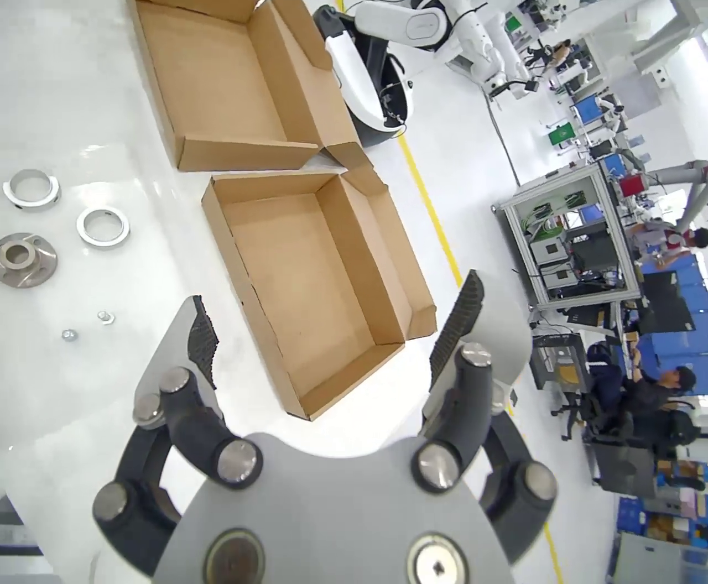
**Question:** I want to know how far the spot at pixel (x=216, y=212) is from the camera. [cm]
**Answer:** 32.6 centimeters

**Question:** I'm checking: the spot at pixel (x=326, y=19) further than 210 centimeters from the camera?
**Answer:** no

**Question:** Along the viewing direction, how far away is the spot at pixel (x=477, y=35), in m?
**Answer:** 0.855 meters

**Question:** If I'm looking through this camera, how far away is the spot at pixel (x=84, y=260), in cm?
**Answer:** 28.2 centimeters

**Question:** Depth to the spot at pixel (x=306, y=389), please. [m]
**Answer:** 0.397 meters

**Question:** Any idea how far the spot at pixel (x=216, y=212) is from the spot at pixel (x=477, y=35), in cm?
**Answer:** 114.6 centimeters

